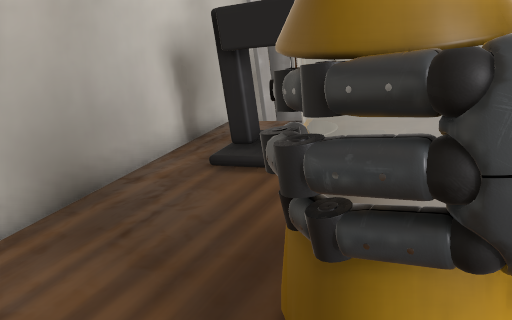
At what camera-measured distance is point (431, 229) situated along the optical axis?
0.411 feet

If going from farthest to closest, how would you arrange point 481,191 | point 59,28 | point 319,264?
point 59,28, point 319,264, point 481,191

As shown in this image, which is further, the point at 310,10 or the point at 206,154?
the point at 206,154

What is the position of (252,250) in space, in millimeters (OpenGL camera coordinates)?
(-3, -70, -343)

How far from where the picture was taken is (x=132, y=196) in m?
0.492

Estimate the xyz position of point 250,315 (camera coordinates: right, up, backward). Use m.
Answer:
(-0.003, -0.095, -0.270)

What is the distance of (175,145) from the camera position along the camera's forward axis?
66.2cm

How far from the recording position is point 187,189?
489mm

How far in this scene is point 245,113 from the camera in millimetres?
555

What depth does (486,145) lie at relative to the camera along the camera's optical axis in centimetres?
10.7

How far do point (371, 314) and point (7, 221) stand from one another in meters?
0.394

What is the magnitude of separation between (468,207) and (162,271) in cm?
26.1

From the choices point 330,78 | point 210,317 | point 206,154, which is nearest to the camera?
point 330,78

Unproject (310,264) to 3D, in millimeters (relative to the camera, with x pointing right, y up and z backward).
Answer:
(23, -45, -189)

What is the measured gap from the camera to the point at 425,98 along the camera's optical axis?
0.382ft

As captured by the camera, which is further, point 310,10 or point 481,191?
point 310,10

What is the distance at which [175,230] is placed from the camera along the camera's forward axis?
396 millimetres

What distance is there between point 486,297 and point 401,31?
0.107m

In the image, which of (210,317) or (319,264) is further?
(210,317)

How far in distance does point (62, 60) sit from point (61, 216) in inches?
6.72

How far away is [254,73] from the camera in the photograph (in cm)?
86.6

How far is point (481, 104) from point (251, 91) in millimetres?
464

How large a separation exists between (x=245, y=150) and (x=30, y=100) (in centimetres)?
24.3
